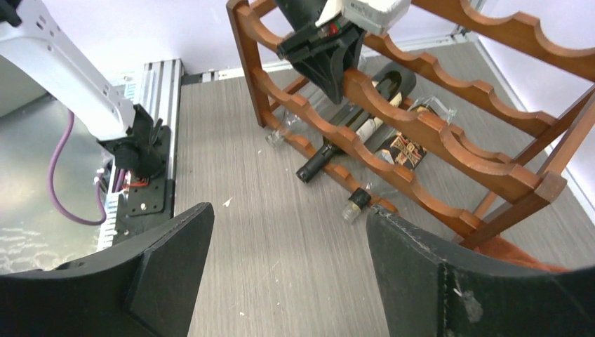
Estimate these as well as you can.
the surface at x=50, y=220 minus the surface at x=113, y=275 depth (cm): 49.7
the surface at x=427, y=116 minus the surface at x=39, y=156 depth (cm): -34.2
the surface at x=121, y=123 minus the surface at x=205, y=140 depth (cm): -18.4
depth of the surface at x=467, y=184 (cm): 54.3
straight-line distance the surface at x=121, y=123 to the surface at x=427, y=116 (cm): 42.1
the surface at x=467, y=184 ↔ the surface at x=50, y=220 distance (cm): 77.5
